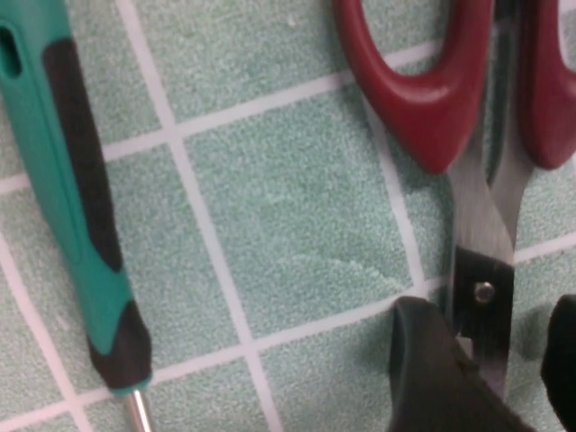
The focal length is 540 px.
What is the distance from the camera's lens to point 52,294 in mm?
120

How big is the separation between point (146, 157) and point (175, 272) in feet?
0.085

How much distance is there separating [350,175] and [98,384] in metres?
0.074

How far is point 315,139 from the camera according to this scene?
11.6 cm

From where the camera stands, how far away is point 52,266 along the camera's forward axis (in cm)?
11.8

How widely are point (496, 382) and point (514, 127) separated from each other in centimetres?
5.8

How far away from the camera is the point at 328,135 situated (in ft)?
0.382

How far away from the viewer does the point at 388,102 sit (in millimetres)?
109

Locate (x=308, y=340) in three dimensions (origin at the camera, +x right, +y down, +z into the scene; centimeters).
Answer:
(0.5, 2.6, 12.7)

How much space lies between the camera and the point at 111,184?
0.116 metres

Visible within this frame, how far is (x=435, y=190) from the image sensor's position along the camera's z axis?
0.395 feet

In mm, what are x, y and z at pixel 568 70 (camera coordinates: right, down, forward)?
(57, -32, 111)

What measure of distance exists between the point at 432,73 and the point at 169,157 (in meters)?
0.057

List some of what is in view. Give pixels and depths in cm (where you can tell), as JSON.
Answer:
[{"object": "table", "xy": [288, 197], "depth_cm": 11.9}, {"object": "green-and-black screwdriver", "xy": [76, 208]}]

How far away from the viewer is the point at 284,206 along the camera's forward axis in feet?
0.392
